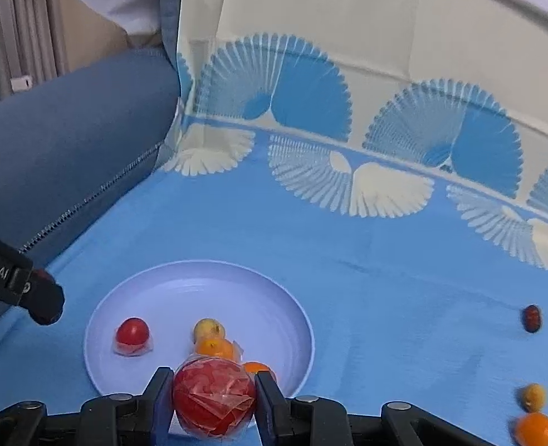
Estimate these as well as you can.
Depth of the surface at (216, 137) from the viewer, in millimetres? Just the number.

695

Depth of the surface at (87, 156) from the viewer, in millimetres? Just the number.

479

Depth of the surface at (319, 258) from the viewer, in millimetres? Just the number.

488

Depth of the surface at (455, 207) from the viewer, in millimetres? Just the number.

607

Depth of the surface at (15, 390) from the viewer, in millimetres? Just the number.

283

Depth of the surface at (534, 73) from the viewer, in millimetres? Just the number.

552

